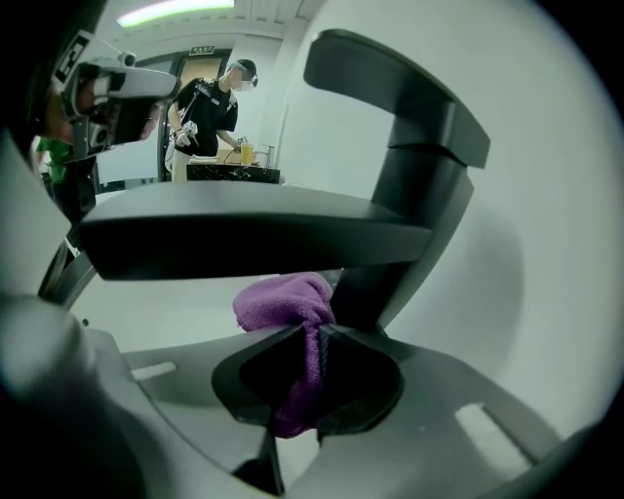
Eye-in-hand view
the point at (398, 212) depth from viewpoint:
0.06 m.
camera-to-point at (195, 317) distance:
0.23 m.
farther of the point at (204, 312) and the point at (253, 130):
The point at (253, 130).
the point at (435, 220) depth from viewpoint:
0.05 m.
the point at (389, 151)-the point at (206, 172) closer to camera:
The point at (389, 151).
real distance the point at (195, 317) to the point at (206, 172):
0.70 m.
